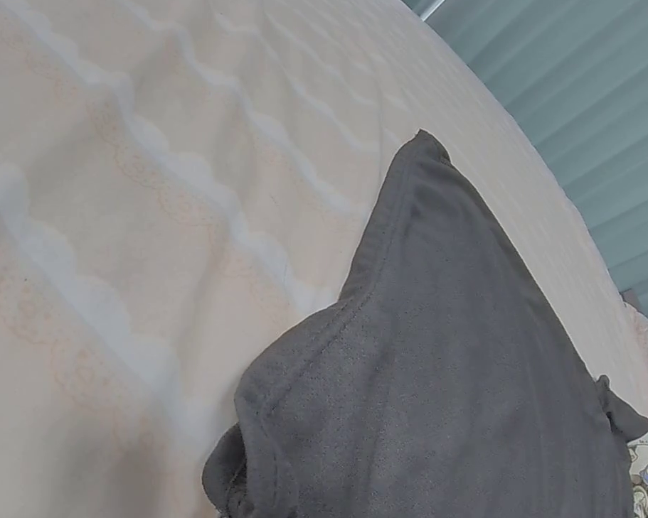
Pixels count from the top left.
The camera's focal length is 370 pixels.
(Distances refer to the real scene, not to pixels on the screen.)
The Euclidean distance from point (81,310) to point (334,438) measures 102 mm.
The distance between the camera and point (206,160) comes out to 176 mm.
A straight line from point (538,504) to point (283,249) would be 255 mm long.
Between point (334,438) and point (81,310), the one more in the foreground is point (81,310).
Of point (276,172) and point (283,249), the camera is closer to point (283,249).
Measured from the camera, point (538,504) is 221 mm away.
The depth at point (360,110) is 327 mm.
